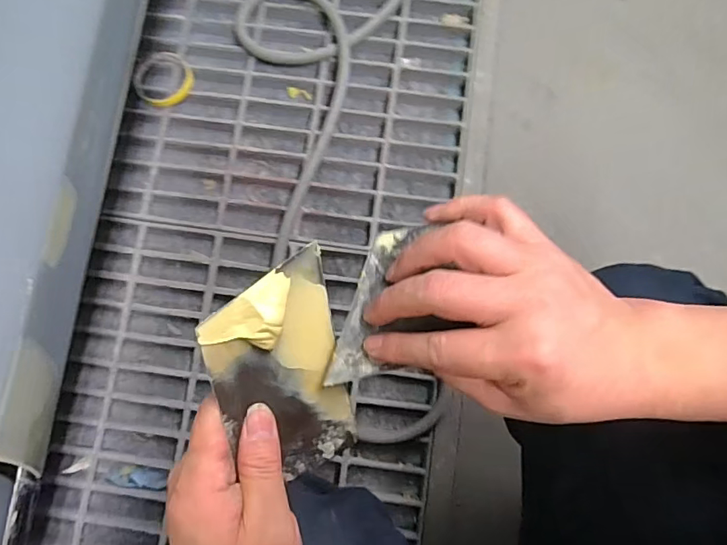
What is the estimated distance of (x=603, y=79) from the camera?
0.751 meters

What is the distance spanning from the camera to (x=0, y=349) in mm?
269

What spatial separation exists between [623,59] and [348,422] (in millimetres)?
726

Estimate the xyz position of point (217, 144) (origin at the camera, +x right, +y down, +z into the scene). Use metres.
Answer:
(-0.213, -0.187, 0.725)

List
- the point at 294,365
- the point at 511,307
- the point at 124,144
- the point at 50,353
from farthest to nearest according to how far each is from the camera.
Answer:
the point at 124,144 > the point at 50,353 > the point at 294,365 > the point at 511,307

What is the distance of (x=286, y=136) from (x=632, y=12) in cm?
54.4

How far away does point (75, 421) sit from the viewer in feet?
2.208

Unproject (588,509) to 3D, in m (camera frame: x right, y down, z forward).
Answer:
(0.165, 0.175, 0.379)

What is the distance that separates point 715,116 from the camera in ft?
2.357

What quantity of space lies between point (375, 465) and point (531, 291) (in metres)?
0.515

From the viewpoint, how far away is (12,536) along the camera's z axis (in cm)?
37.1

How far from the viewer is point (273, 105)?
0.735m

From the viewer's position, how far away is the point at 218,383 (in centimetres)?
23.4

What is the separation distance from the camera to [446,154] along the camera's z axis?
73.9 cm

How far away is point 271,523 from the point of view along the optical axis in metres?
0.229

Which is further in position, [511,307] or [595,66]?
[595,66]

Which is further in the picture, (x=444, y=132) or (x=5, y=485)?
(x=444, y=132)

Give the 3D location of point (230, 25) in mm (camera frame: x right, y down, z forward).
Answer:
(-203, -374, 756)

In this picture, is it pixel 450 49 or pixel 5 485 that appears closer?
pixel 5 485

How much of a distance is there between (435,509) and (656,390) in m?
0.476

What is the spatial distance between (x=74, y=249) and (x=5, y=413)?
4.60 inches

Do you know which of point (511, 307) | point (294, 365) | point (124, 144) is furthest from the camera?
point (124, 144)

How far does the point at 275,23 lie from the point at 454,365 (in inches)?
27.28
